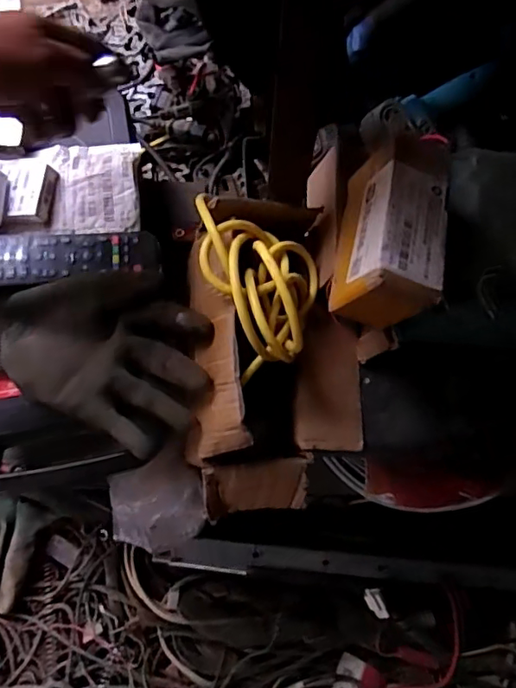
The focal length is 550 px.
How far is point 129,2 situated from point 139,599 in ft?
2.719

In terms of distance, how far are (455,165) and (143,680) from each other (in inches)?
22.52

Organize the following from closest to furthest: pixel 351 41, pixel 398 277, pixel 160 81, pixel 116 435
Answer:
pixel 398 277, pixel 116 435, pixel 351 41, pixel 160 81

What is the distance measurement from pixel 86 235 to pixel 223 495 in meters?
0.230

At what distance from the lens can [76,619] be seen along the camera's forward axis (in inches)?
24.01

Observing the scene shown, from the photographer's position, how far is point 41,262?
16.57 inches

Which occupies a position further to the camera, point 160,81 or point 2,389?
point 160,81

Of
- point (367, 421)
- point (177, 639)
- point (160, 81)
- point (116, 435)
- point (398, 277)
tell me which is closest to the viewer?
point (398, 277)

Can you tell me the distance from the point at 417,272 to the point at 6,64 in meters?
0.269

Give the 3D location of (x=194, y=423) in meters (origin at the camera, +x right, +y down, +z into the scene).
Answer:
(-0.045, 0.054, 0.392)

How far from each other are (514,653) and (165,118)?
740 mm

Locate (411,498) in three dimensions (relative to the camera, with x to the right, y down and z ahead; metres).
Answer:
(0.152, 0.149, 0.558)

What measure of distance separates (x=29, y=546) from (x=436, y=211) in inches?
21.14

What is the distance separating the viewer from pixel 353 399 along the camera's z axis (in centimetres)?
43.0

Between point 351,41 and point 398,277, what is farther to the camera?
point 351,41

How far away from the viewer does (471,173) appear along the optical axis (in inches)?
15.75

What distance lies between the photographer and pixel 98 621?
60.9 centimetres

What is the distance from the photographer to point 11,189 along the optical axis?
43.9cm

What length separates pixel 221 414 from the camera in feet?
1.225

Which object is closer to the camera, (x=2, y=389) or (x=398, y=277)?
(x=398, y=277)

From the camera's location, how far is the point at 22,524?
609 mm

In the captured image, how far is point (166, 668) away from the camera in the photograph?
0.612 m

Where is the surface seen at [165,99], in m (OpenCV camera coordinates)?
(-0.131, -0.348, 0.740)
